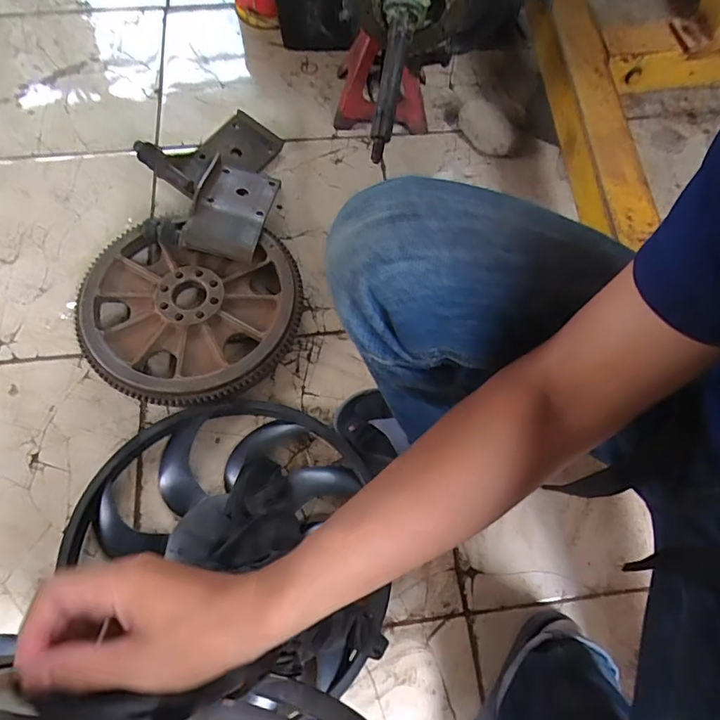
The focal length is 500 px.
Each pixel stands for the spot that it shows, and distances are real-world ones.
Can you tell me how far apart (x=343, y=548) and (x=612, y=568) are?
0.500m

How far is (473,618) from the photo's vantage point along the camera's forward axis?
620 millimetres

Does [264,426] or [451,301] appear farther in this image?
[264,426]

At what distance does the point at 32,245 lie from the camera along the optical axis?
797 mm

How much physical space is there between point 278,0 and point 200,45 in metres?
0.184

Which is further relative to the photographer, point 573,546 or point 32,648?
point 573,546

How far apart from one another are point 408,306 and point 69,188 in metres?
0.773

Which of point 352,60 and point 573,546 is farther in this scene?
point 352,60

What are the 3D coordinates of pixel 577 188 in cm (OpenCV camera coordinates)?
(32.7, -25.7, 75.6)

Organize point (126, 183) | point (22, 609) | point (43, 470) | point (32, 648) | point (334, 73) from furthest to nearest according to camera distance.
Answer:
1. point (334, 73)
2. point (126, 183)
3. point (43, 470)
4. point (22, 609)
5. point (32, 648)

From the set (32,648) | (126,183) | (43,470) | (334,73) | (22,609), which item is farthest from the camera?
(334,73)

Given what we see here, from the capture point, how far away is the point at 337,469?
0.680 metres

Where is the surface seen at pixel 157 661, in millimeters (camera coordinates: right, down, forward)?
(-107, 159, 266)

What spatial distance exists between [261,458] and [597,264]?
498mm

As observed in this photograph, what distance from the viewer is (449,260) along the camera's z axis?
0.300m

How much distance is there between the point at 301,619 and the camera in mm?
293

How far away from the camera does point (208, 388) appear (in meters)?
0.679

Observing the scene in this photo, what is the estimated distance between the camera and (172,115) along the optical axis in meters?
0.910

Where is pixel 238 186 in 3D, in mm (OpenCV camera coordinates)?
(-194, -277, 806)

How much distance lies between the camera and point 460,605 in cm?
62.3

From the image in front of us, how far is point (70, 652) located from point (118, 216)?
722 mm

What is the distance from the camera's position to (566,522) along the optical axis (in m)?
0.658

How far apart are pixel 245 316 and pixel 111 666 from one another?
53.4cm
